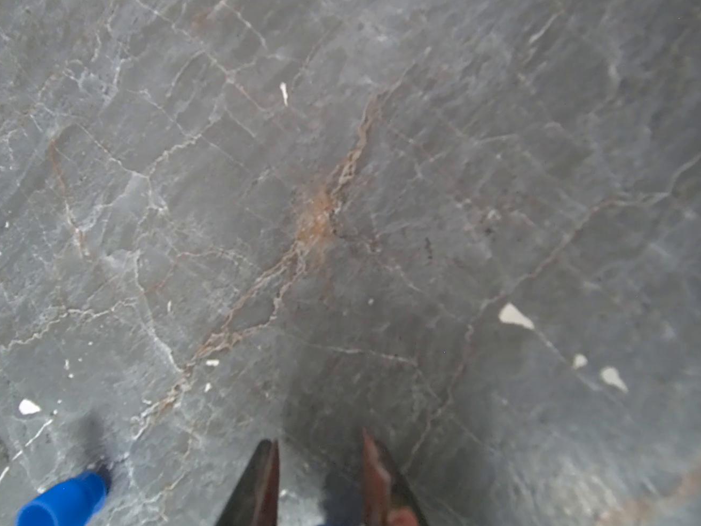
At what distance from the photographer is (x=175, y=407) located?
0.359ft

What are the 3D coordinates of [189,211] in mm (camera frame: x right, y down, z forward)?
(-51, -15, 108)

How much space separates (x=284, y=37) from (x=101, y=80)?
0.217 feet

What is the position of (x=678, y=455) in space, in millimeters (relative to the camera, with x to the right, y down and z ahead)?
(73, 40, 87)

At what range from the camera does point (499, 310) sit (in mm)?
93

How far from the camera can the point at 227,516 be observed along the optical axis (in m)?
0.068

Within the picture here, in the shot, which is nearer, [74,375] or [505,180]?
[505,180]

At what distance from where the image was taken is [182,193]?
0.356ft

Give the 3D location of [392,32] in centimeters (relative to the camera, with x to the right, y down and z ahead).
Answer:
(1.1, -5.9, 9.7)

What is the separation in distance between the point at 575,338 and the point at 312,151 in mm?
81

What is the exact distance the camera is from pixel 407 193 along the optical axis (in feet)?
0.317

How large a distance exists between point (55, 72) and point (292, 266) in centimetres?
10.8

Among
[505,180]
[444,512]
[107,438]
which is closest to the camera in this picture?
[444,512]

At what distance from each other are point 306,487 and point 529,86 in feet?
0.378

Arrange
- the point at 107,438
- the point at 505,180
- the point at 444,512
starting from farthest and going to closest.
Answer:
the point at 107,438 > the point at 505,180 > the point at 444,512

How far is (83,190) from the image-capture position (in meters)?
0.115

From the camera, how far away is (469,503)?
0.095 metres

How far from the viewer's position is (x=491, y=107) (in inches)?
3.66

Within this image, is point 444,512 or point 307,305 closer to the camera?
point 444,512

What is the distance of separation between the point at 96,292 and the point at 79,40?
8.2 centimetres

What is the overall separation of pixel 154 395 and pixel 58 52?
116mm

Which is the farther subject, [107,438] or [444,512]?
[107,438]

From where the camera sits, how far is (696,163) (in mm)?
86
